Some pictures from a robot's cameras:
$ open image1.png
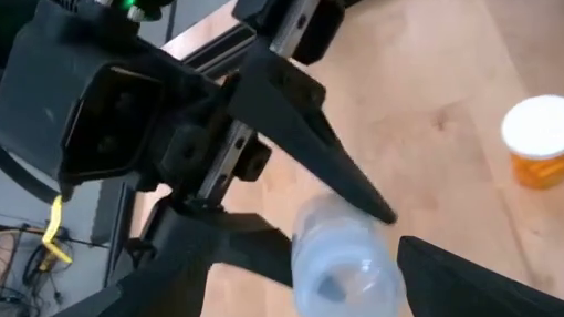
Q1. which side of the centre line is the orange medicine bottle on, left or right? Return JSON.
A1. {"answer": "right"}

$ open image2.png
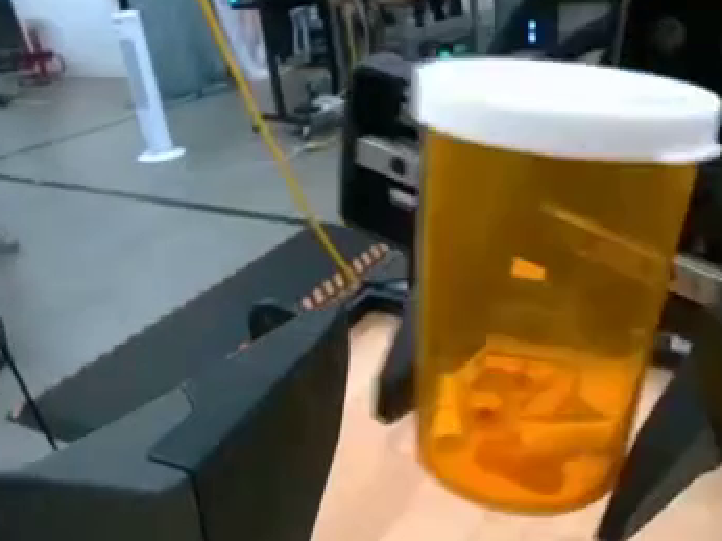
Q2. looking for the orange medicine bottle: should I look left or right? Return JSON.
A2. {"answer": "right"}

